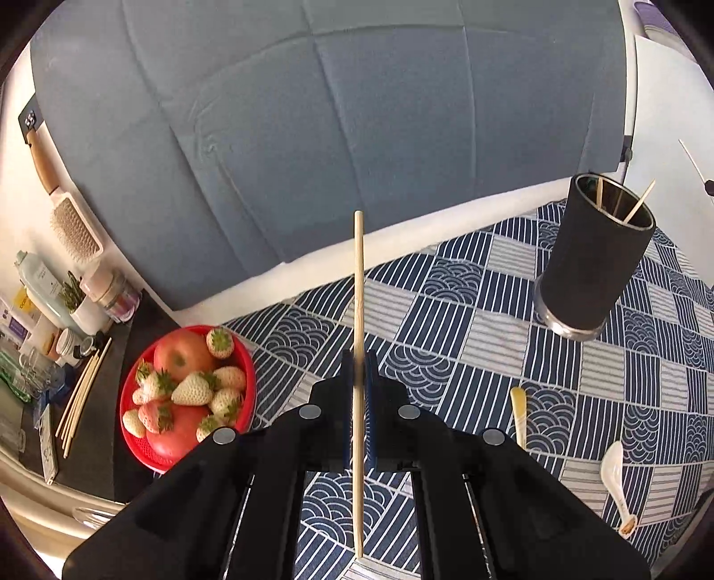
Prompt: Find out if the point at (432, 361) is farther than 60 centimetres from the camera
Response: No.

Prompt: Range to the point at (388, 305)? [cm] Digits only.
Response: 34.2

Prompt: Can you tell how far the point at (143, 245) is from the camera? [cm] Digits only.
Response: 32.2

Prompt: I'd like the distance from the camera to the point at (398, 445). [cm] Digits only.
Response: 6.7

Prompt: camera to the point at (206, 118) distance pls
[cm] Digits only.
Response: 24.3

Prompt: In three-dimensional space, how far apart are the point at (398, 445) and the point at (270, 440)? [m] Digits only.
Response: 0.035

